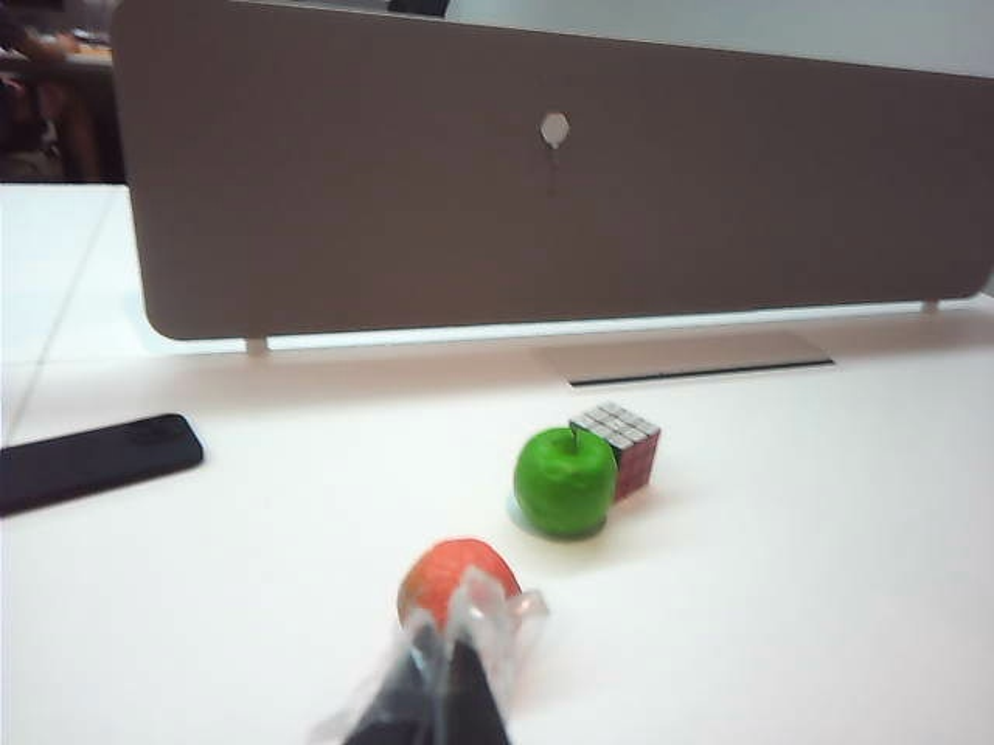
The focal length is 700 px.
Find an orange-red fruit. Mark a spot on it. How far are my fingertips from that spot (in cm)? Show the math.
Where the fingertips would meet: at (441, 656), depth ≈ 9.5 cm
Orange-red fruit: at (454, 582), depth ≈ 39.5 cm
Ahead = object depth − fingertip depth = 39.5 − 9.5 = 30.0 cm
Right of the fingertips ≈ -2.2 cm
Down from the fingertips ≈ 7.9 cm
Total distance = √(ahead² + right² + down²) = √(30.0² + (-2.2)² + 7.9²) = 31.1 cm
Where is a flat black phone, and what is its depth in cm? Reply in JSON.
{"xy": [93, 460], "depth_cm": 55.0}
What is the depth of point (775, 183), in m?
0.873
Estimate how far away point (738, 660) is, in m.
0.453
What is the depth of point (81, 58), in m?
3.068
